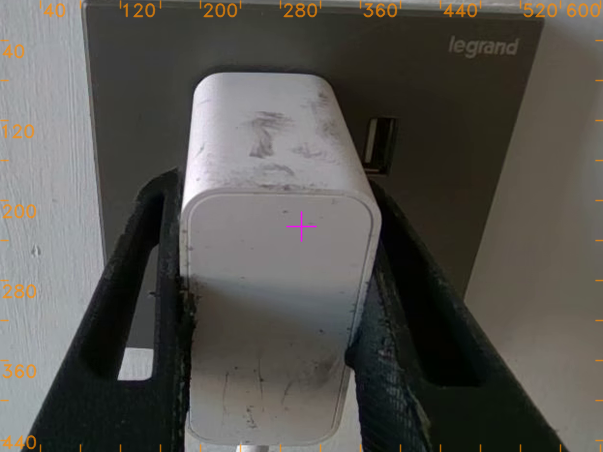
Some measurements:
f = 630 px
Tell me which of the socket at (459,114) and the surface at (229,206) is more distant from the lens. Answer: The socket at (459,114)
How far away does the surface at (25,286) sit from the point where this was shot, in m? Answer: 0.165 m
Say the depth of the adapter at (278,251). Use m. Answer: 0.096 m
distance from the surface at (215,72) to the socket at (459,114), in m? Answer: 0.051 m
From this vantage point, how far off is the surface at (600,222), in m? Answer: 0.170 m
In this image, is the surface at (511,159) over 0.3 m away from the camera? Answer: Nope
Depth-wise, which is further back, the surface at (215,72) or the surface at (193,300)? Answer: The surface at (215,72)
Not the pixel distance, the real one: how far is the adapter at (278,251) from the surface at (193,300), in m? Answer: 0.016 m
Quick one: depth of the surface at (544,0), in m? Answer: 0.140 m
